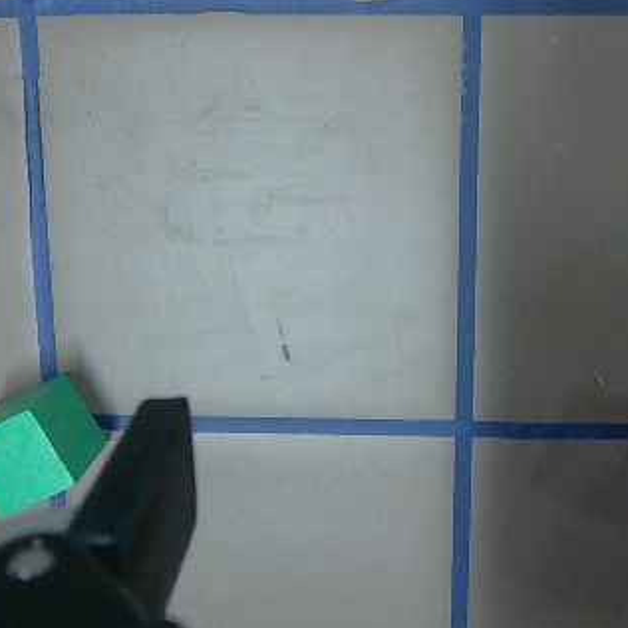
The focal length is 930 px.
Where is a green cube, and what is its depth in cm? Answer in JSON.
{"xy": [36, 444], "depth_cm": 49.4}
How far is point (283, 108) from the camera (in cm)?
50.4
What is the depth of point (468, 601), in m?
0.552
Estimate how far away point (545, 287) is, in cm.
51.6
